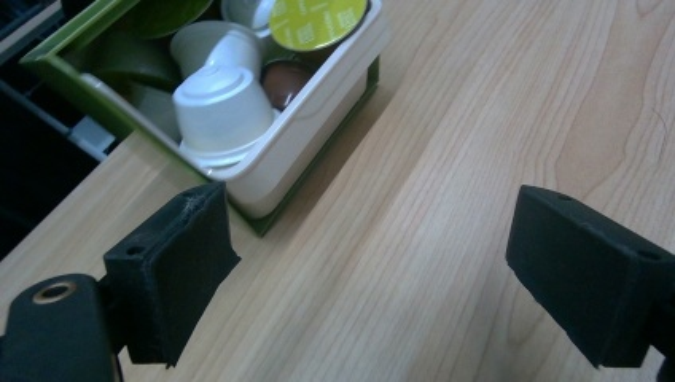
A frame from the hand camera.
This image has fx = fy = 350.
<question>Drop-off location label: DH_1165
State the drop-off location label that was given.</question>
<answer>The drop-off location label is DH_1165.</answer>
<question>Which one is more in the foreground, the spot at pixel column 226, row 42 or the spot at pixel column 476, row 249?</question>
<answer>The spot at pixel column 476, row 249</answer>
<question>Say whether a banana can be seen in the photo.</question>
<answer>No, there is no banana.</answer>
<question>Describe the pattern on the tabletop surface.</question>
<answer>The tabletop has a pale wood-grain pattern of fine, wavy streaks.</answer>
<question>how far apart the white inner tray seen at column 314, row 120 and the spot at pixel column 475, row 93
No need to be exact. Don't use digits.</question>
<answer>One hundred one millimetres</answer>
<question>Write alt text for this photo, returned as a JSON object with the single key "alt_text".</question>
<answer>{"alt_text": "A green and white box of small pods and cups on a light wooden table, with two black gripper fingers in the foreground."}</answer>
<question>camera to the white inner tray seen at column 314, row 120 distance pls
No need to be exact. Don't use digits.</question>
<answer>One hundred seventy millimetres</answer>
